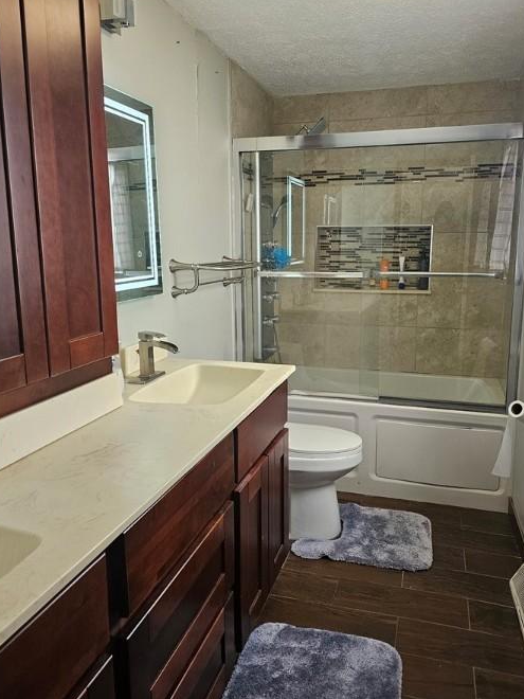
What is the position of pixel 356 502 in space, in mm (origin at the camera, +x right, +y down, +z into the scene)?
(519, 838, 2842)

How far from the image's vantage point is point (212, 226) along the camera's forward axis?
106 inches

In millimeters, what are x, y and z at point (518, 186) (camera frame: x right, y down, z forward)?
(1338, -849, 2611)

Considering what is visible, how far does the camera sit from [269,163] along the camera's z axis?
3.09m

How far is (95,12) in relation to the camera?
52.7 inches

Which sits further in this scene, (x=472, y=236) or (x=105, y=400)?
(x=472, y=236)

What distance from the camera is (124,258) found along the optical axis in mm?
1917

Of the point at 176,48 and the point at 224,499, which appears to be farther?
the point at 176,48

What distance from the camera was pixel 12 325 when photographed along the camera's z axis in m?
1.13

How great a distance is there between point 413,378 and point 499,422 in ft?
2.13

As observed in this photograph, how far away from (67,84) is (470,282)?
2581mm

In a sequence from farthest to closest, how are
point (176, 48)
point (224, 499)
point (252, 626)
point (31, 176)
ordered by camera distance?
1. point (176, 48)
2. point (252, 626)
3. point (224, 499)
4. point (31, 176)

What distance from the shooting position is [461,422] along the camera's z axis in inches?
107

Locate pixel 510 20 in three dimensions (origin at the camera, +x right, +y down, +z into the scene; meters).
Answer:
(1.12, -1.48, 2.22)

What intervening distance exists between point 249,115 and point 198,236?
1.09 metres

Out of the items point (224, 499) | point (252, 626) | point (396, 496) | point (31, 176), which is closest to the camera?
point (31, 176)

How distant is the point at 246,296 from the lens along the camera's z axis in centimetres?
318

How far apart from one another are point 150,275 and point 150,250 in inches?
4.1

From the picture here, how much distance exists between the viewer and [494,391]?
2833 mm

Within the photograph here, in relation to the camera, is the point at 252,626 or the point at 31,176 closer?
the point at 31,176

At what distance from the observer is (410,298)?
3.27 meters

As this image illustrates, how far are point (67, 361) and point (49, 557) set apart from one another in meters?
0.57

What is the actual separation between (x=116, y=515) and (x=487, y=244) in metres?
2.72
